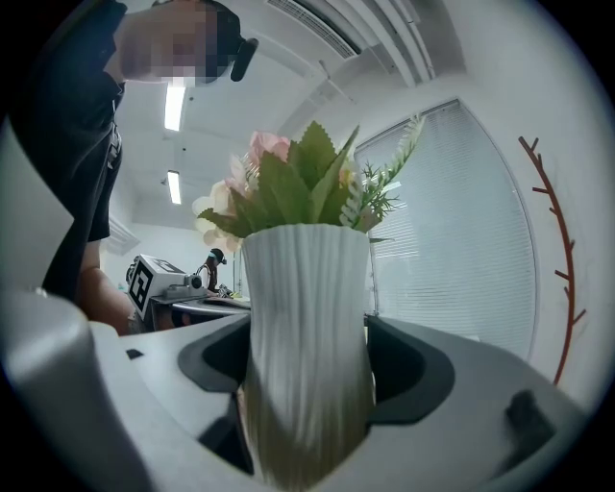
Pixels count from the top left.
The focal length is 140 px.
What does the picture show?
A fisheye view of a ribbed white vase of flowers between dark gripper jaws in a bright room, with a person close by on the left and another in the background.

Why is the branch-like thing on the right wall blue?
It isn't blue; it's reddish-brown.

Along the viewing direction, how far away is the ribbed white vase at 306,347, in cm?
5.6 cm.

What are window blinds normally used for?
They are used to block or control the light coming through a window.

